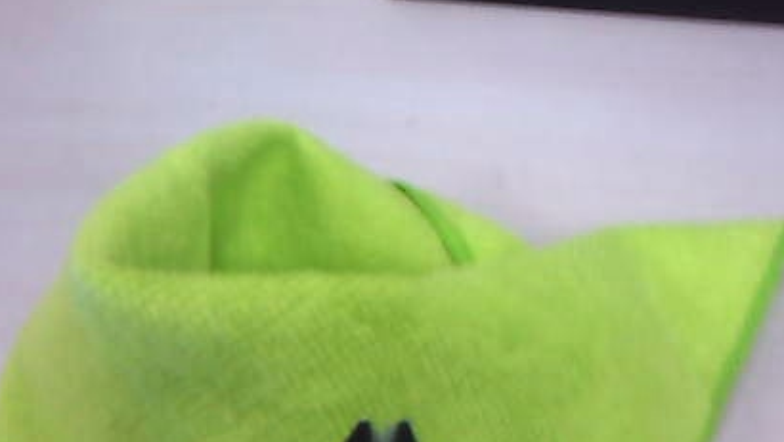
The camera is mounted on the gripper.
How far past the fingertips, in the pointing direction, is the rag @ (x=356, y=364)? about 1.6 inches
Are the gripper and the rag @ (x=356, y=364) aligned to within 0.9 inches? no
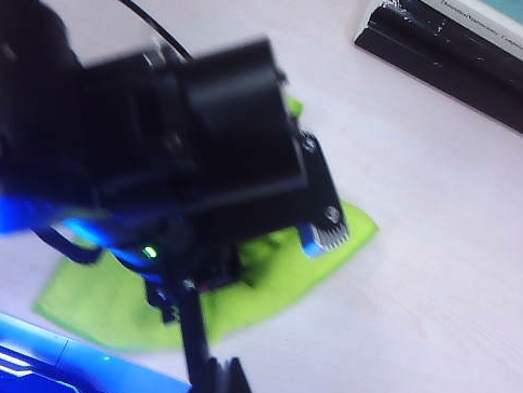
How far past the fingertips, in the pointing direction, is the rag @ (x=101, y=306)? about 7.2 inches
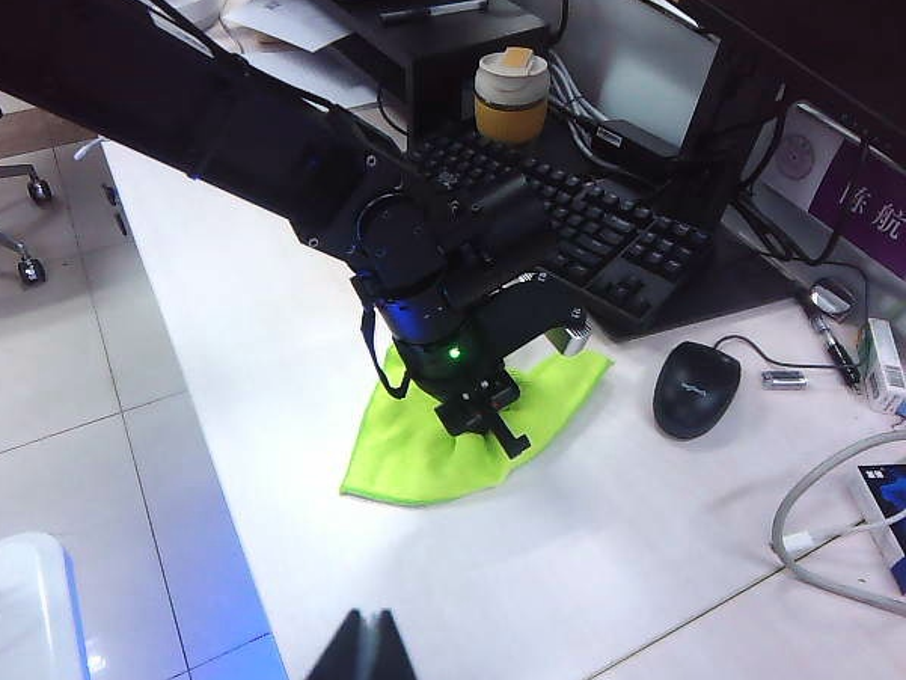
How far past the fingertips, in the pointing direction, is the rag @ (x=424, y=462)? about 13.9 inches
